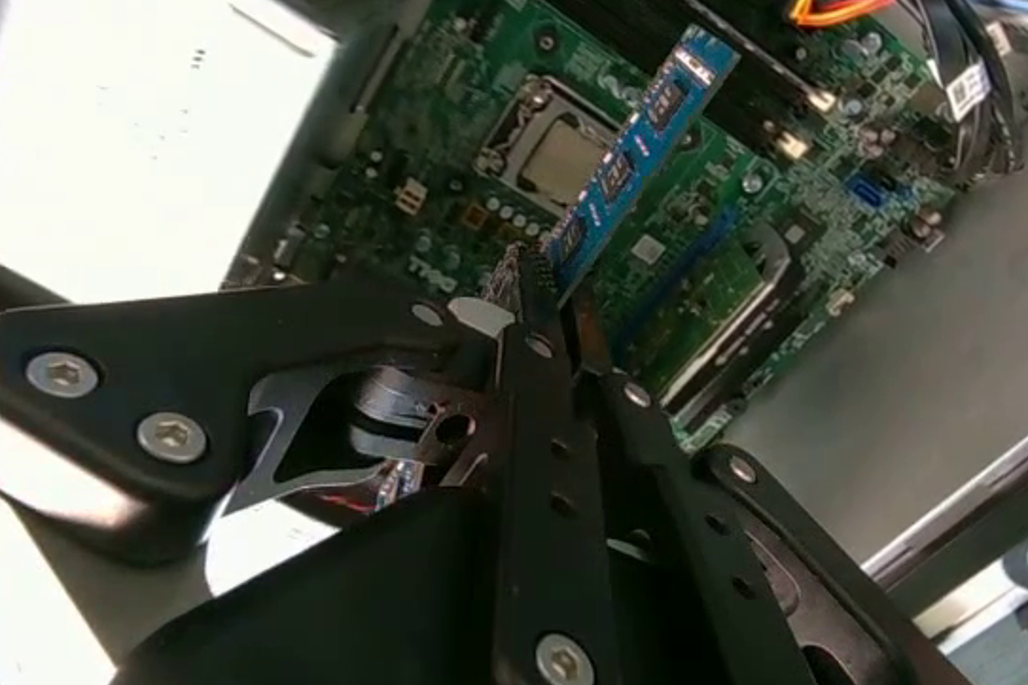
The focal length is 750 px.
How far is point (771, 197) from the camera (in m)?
0.35
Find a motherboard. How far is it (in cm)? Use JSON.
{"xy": [807, 178], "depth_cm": 34.3}
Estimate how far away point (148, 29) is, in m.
0.19
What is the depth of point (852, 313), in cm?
37.0
